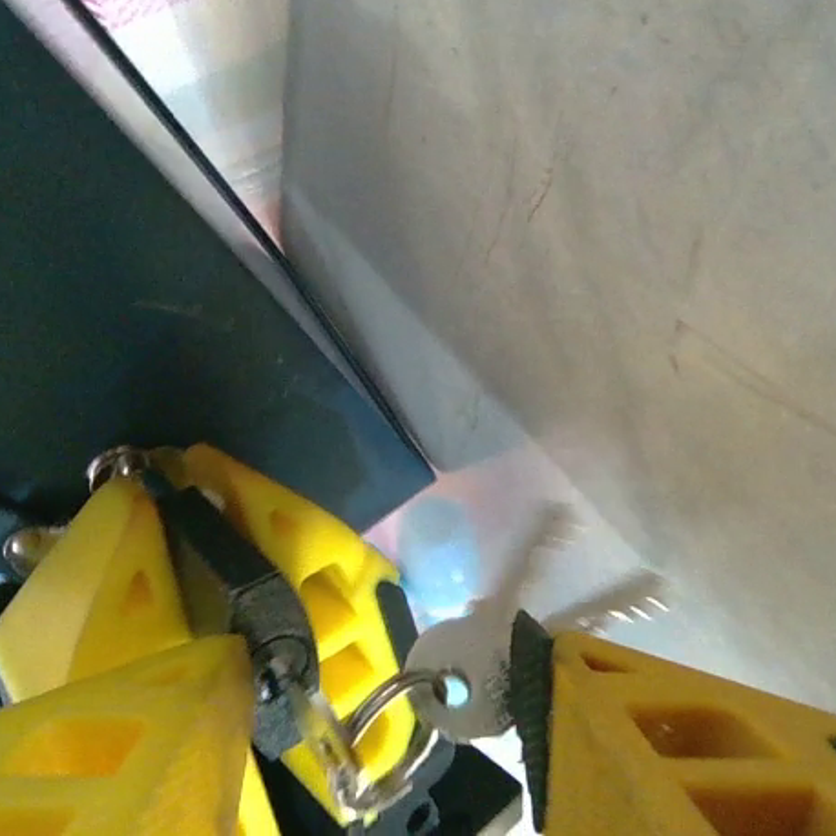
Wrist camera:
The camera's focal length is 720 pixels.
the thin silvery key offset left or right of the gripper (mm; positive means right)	12
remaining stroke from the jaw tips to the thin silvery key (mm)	8
